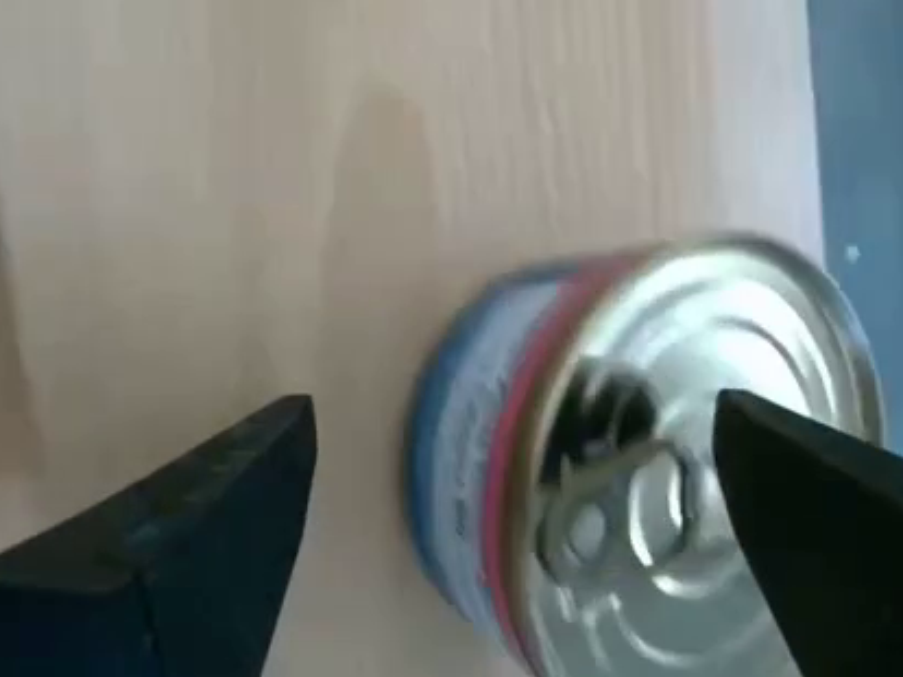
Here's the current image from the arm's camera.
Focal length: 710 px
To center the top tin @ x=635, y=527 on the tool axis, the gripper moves 2cm to the right and 2cm down.
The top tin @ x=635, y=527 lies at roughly 12cm from the camera.
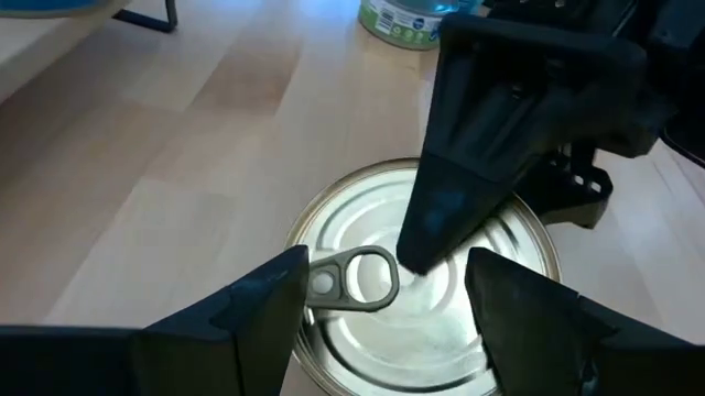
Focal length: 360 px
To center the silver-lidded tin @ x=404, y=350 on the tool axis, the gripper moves 0cm to the right and 2cm down.
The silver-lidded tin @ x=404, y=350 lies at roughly 11cm from the camera.
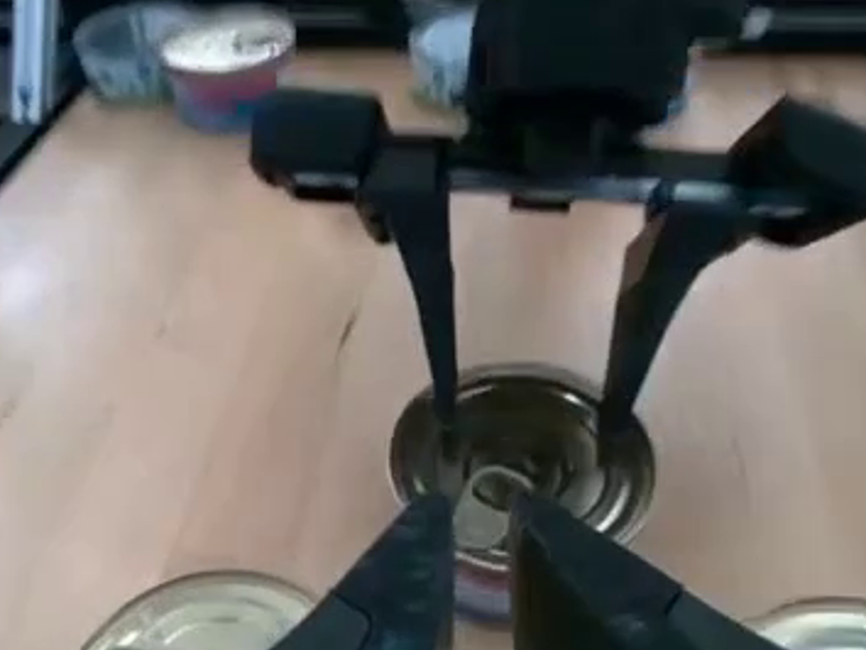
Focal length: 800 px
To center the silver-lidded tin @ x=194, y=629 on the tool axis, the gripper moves 8cm to the left and 11cm down.
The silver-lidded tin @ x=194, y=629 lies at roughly 27cm from the camera.
